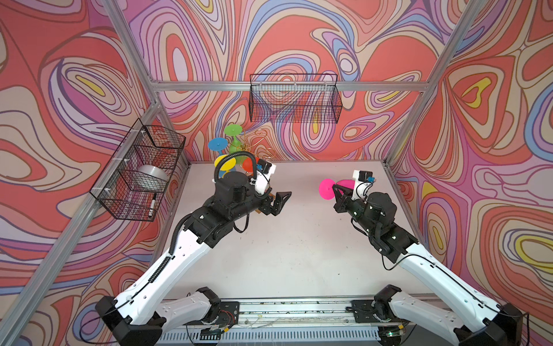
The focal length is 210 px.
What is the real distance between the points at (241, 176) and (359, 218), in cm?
36.2
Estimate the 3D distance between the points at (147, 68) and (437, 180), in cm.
129.2
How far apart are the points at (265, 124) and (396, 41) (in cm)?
64.8
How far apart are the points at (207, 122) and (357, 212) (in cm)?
85.2
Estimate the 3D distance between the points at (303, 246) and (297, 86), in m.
0.69
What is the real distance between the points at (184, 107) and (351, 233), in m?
0.98
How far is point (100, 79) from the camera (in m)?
0.68
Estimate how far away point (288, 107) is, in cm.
103.3
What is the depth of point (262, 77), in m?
0.93
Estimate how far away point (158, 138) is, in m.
0.99
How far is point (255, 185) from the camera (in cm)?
55.5
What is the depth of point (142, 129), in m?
0.82
